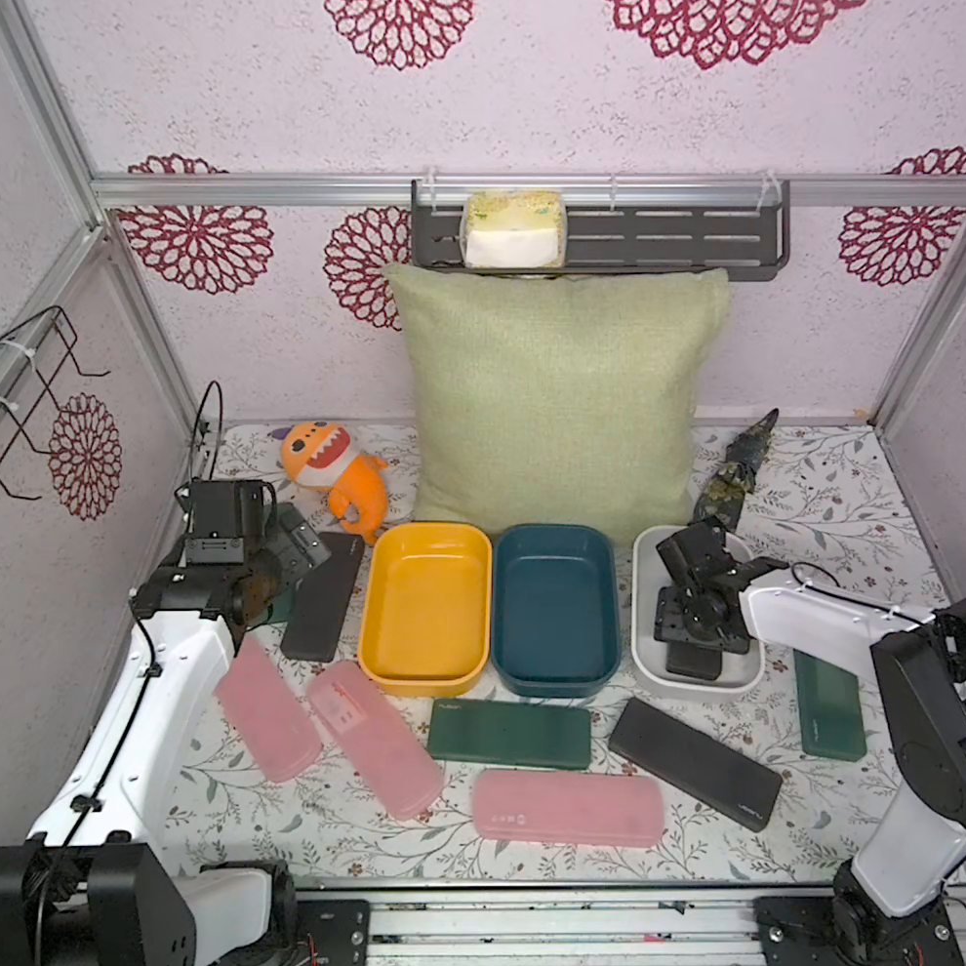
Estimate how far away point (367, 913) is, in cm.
77.5
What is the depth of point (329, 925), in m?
0.771
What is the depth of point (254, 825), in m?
0.830
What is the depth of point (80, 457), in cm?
96.3
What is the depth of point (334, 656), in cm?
96.6
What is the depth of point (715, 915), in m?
0.789
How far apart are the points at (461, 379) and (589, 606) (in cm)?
36.0
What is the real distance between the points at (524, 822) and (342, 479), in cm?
54.4
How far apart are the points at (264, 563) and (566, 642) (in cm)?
42.9
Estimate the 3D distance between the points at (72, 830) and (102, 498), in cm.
70.5
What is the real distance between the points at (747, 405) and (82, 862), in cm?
114.3
